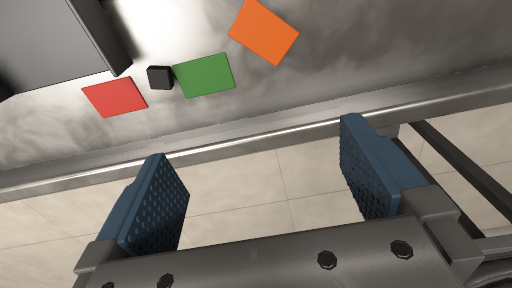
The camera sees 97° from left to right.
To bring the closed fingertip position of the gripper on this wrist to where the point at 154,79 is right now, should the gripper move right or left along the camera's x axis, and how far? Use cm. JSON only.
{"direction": "left", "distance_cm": 15.8}

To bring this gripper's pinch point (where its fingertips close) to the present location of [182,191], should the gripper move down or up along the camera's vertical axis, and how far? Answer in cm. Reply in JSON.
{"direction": "down", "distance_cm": 1.9}

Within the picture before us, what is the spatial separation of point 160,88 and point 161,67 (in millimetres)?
32

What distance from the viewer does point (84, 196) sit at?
158.4 centimetres

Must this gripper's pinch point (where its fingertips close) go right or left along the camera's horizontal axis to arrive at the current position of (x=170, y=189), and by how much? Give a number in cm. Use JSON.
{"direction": "left", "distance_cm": 4.6}

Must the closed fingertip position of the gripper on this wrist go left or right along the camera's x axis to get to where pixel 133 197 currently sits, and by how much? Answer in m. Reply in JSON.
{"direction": "left", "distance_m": 0.054}

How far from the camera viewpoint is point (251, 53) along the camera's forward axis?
13.95 inches

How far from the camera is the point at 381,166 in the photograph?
84 mm

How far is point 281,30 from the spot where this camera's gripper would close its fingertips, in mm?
268

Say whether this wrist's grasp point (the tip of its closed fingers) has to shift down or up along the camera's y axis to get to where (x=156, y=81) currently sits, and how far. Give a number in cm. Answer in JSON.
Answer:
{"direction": "up", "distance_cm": 10.7}

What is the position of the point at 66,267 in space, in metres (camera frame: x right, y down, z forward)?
(-1.839, 1.198, 2.205)

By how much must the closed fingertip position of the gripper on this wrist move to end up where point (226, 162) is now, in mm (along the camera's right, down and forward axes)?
(-187, 108, 1307)

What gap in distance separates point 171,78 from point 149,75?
0.032 meters

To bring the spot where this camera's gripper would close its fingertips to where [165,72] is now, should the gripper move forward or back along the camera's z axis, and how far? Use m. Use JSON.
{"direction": "forward", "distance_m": 0.216}

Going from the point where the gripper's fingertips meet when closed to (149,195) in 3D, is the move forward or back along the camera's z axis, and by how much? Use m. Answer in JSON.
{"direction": "back", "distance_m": 0.026}

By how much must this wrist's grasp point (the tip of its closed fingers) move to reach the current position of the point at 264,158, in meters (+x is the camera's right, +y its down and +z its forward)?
(0.054, 0.082, 1.298)

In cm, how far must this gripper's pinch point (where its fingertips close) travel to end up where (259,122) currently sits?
26.9

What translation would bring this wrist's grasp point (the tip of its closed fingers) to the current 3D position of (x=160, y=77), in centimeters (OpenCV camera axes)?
(-14.8, -11.2, 22.1)

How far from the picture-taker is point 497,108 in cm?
126.6
